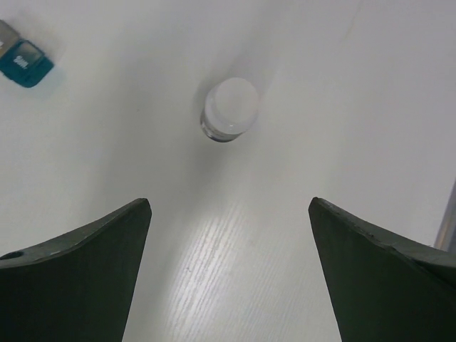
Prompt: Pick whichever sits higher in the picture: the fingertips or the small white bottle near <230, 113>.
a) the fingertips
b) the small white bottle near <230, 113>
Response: b)

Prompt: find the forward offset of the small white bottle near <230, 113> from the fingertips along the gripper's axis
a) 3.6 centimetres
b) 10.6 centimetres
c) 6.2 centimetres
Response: b)

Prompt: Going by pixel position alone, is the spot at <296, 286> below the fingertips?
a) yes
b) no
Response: a)

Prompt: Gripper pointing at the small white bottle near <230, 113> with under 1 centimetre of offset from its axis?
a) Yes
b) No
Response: b)

